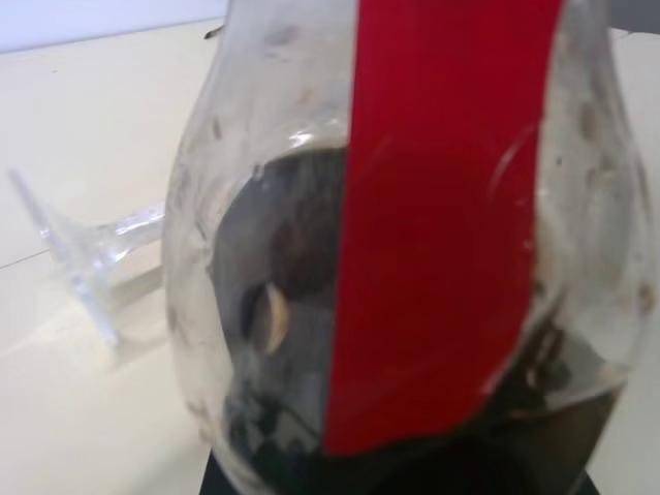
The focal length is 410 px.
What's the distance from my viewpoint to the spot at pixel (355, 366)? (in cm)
It's about 7.5 centimeters away.
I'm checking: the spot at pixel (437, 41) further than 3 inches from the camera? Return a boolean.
True
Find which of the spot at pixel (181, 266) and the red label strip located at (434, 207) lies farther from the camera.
The spot at pixel (181, 266) is deeper.
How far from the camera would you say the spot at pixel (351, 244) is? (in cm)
About 9.2 centimeters.
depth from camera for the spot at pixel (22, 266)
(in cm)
Somewhere near 18.9 centimeters.
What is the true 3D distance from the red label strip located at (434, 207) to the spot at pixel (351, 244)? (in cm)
Roughly 2.4 centimeters in a straight line.
